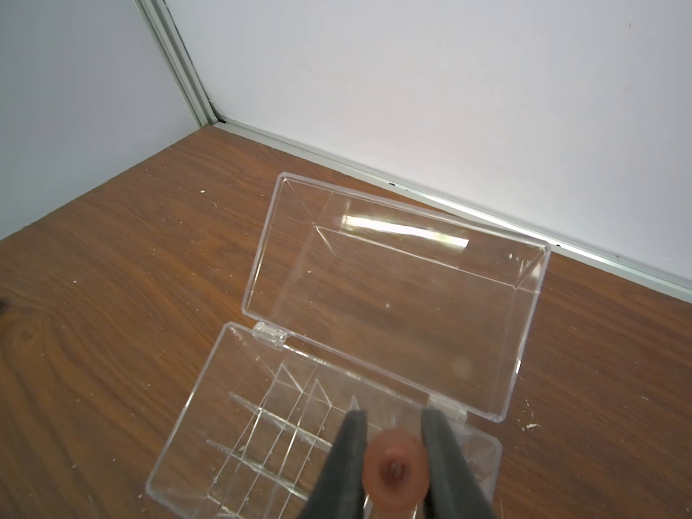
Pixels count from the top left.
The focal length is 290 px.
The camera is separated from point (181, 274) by 38.5cm.
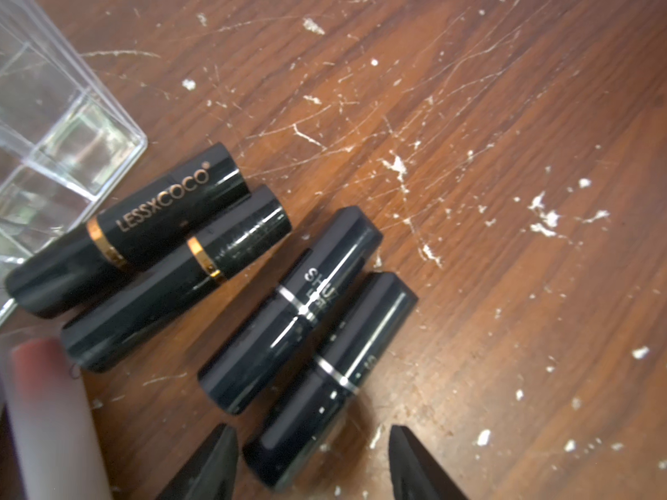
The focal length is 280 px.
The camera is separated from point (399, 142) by 13.0cm.
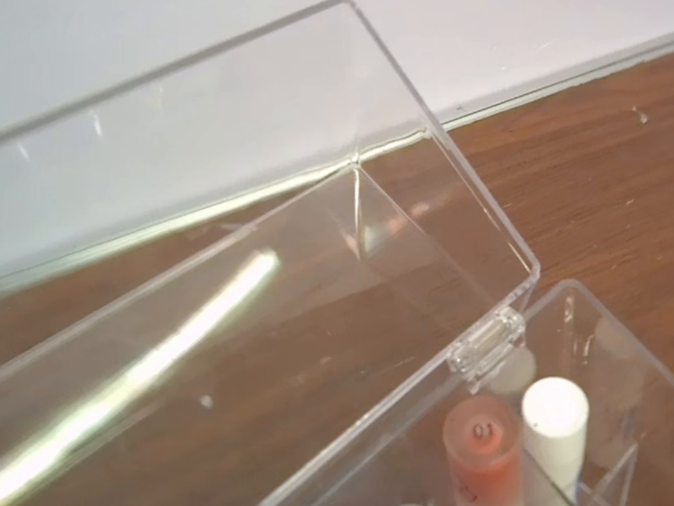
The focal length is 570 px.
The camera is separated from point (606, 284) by 26.3cm.
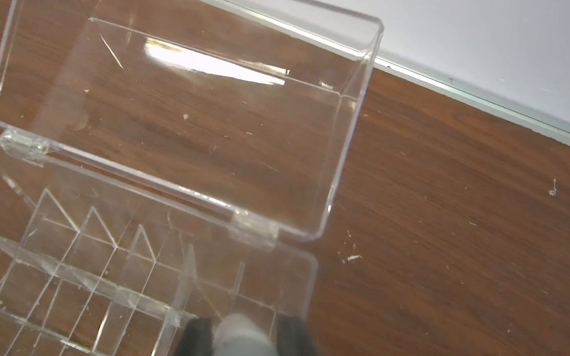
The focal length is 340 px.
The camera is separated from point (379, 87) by 37.4cm.
